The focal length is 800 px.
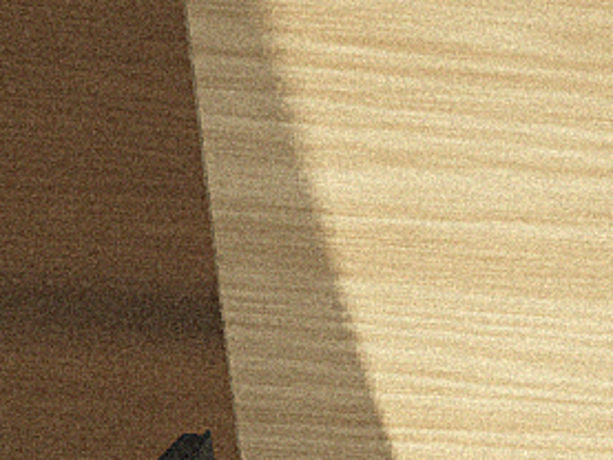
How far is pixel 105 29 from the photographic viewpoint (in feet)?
3.743

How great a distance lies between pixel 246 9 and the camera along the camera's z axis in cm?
26.7

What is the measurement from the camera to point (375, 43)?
262 millimetres

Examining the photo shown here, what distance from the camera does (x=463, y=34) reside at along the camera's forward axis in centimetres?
25.4

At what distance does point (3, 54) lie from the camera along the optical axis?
1.186 meters

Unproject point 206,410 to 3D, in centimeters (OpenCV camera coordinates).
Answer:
(-16.5, 30.6, 138.0)

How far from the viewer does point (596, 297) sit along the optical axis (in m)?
0.281

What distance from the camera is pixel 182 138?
1181 mm

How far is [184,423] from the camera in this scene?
1.401 meters

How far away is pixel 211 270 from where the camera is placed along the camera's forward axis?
1.262m
